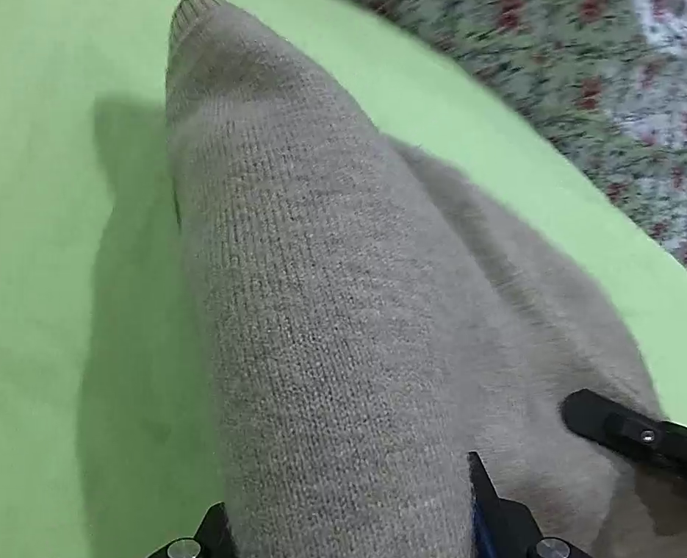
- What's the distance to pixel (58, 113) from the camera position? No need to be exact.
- 7 inches
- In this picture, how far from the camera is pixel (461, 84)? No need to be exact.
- 17 inches
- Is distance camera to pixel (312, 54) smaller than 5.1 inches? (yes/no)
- No
